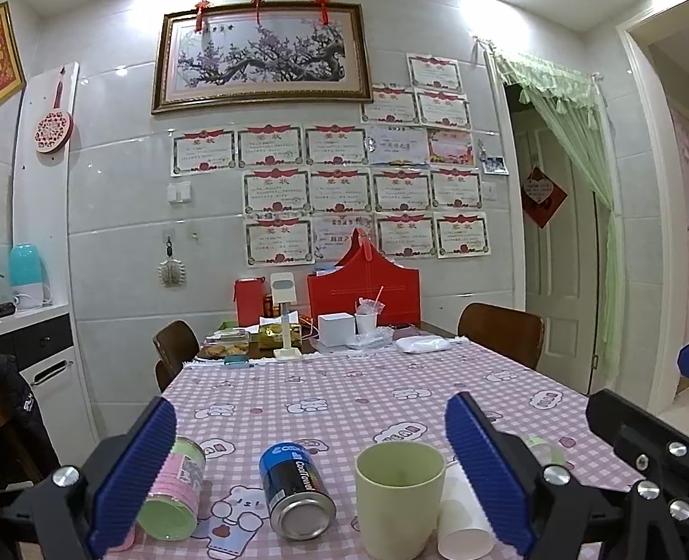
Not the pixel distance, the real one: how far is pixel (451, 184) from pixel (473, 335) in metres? 0.74 meters
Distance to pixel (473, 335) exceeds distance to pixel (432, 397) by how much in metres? 0.55 meters
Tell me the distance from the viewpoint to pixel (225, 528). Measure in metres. 0.31 meters
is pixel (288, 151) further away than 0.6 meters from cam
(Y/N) Y
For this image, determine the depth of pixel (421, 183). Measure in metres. 1.59 meters
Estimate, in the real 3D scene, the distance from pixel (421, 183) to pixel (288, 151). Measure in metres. 0.60 meters
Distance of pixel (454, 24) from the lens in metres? 1.60 meters
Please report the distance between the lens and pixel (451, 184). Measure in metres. 1.62 meters
